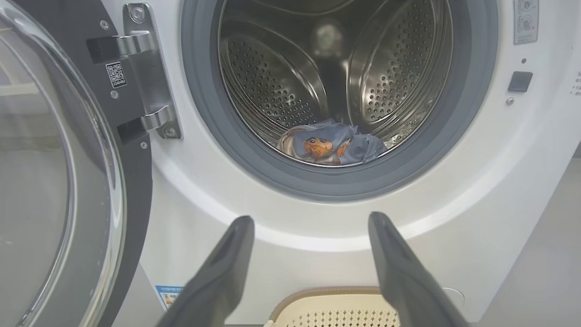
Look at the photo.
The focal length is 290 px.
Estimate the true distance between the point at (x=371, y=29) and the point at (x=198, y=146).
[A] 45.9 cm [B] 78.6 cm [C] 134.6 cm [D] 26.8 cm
A
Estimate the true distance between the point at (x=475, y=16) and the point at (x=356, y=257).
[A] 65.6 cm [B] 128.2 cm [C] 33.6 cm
C
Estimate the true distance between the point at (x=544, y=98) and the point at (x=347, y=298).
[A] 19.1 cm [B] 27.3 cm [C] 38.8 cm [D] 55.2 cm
C
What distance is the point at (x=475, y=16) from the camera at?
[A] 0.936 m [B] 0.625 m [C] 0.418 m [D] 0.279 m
D
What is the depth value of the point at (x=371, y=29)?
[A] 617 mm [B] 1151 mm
A
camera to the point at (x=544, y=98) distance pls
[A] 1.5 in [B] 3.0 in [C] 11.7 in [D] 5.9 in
C
